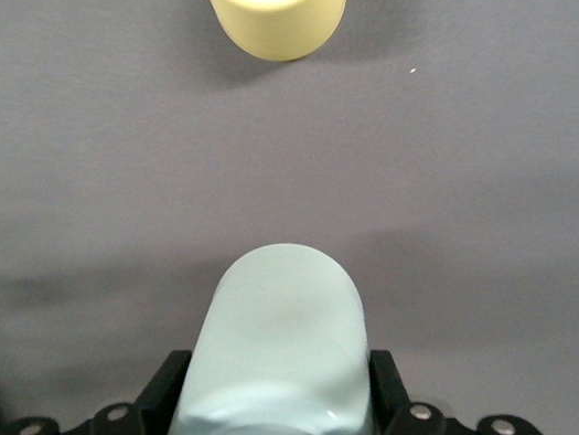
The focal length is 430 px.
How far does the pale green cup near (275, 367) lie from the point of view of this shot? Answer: About 0.116 m from the camera.
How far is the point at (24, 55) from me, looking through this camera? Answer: It's about 0.251 m away.
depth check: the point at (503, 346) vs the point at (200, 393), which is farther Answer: That's the point at (503, 346).
